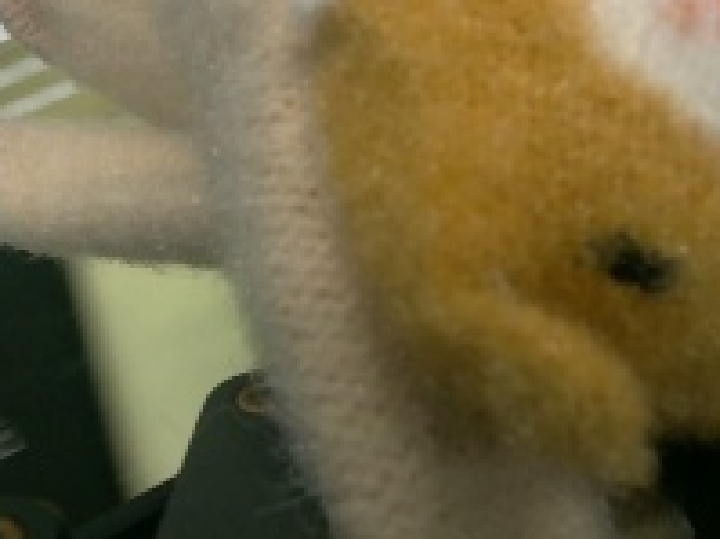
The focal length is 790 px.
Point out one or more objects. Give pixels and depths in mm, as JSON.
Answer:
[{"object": "plush toy", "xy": [519, 229], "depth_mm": 63}]

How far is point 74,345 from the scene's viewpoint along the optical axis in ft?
0.84

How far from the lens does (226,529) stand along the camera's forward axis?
6.4cm

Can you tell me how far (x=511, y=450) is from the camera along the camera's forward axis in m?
0.07

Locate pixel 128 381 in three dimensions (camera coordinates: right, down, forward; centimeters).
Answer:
(-7.4, 3.7, 26.1)

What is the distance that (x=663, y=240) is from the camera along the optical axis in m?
0.06

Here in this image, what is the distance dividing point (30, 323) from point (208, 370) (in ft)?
0.18

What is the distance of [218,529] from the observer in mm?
64

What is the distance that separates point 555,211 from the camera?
6.2 centimetres

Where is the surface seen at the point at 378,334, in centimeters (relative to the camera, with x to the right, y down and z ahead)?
(0.2, 0.6, 6.9)

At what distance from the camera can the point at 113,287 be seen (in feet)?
0.90

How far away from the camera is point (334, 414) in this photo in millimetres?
69
